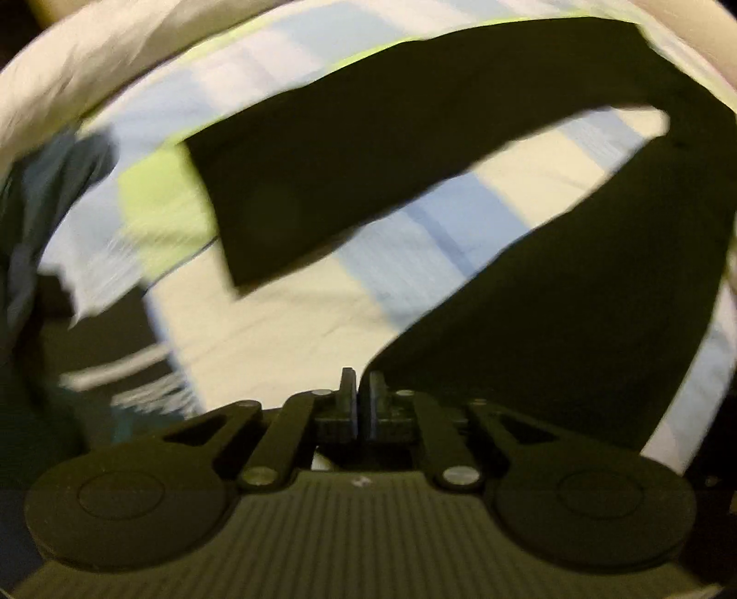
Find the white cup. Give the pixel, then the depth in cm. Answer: No white cup visible.
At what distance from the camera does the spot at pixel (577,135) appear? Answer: 29.7cm.
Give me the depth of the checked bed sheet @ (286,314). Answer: 24.6cm.
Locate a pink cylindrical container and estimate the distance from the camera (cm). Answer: Not in view.
